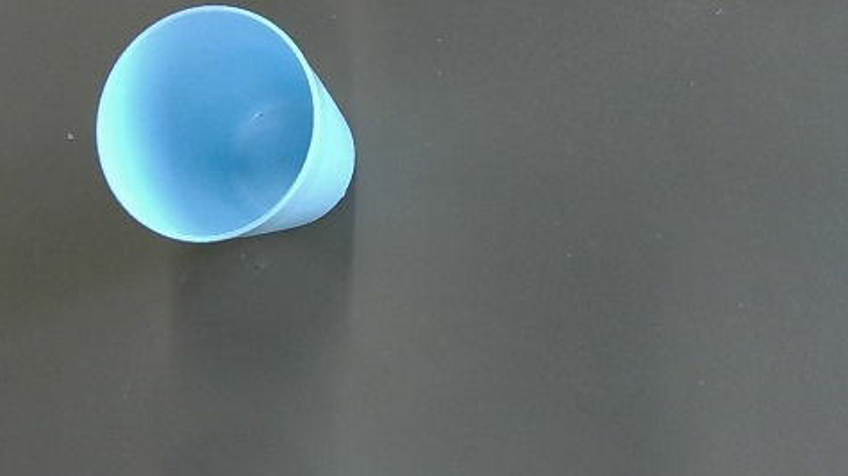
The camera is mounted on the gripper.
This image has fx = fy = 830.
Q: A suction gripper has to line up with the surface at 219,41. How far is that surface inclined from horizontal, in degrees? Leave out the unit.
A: 82
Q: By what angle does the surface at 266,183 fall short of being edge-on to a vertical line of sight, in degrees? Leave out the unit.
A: 88
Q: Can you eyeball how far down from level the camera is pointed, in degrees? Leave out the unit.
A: 79
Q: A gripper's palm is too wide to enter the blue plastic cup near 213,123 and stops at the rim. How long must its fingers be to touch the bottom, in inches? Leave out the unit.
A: 3.2
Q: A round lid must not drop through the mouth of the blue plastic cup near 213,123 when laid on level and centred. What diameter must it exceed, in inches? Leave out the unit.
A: 2.8
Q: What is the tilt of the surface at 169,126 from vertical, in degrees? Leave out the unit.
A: 5
